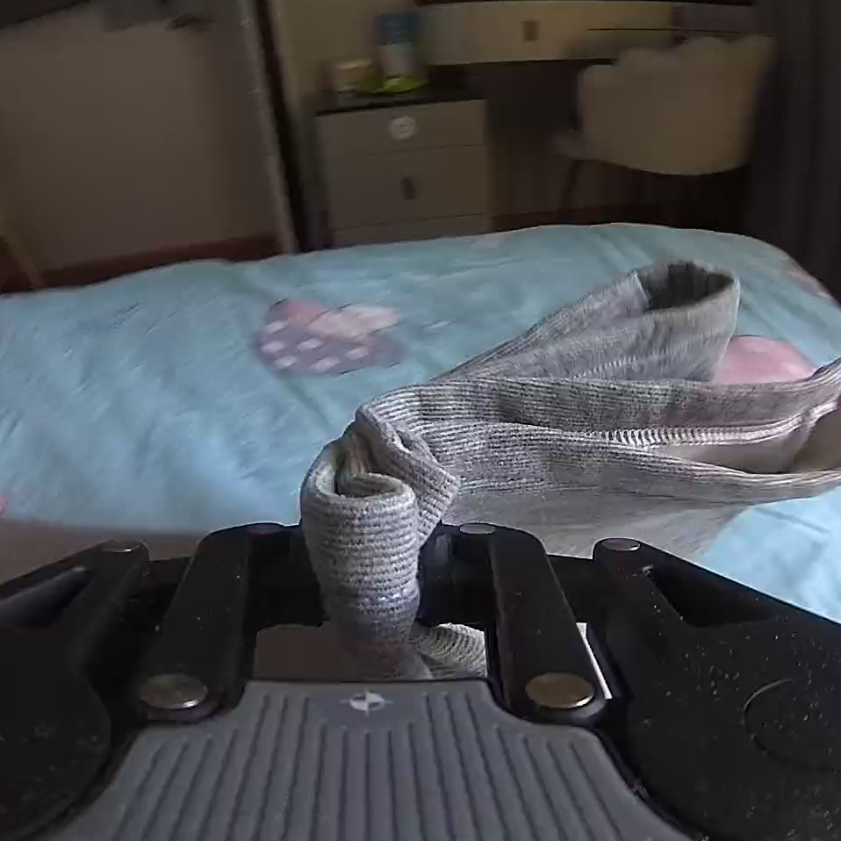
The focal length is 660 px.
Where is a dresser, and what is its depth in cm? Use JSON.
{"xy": [404, 164], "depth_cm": 145.2}
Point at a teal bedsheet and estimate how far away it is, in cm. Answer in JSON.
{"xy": [161, 402], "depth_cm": 47.4}
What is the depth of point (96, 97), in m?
1.781
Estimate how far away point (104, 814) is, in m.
0.039
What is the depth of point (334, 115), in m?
1.412
